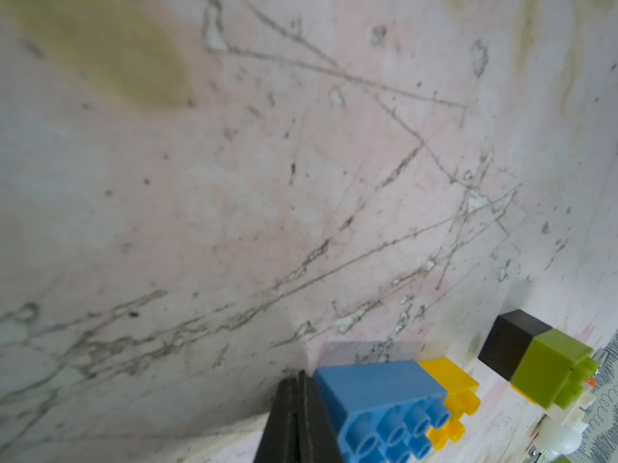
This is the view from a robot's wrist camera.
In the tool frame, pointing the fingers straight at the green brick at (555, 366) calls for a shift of 13.7 cm right and 3.4 cm down.
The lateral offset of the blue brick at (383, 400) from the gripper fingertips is 2.9 cm right.
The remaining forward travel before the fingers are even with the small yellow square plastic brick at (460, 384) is 2.6 cm.
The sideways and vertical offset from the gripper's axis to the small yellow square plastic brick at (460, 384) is 7.8 cm right and 3.0 cm down.
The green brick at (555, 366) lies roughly 14.6 cm from the fingertips.
